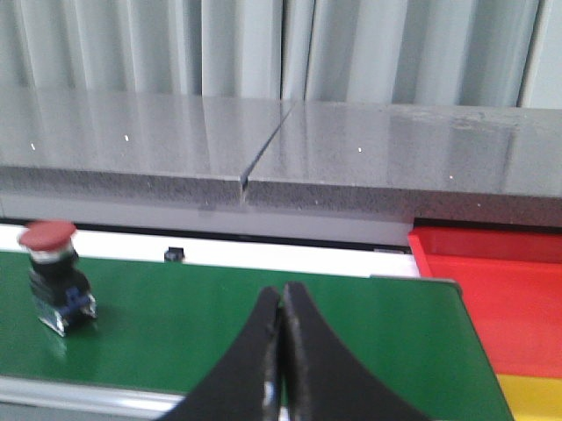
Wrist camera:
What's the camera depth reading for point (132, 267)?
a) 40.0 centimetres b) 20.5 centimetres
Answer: a
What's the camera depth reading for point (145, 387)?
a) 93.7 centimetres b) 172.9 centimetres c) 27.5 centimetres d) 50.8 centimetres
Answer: c
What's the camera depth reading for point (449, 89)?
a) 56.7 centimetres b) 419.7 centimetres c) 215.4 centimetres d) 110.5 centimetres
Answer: d
